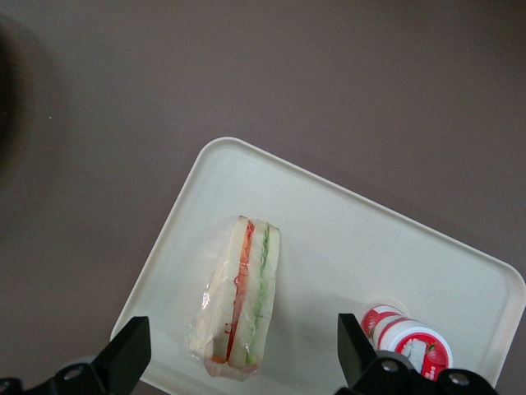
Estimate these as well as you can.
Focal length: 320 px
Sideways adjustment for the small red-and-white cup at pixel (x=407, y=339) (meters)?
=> right 0.117
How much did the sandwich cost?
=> I can't tell the sandwich's price from the photo.
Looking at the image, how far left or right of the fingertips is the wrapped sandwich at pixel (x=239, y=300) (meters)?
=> left 0.007
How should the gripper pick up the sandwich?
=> Grip it gently across its narrow sides so the soft bread isn't crushed.
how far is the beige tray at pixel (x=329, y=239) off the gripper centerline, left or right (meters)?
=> right 0.080
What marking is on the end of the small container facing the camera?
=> A red circle with a printed design
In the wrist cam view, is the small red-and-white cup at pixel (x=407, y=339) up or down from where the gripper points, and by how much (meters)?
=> down 0.060
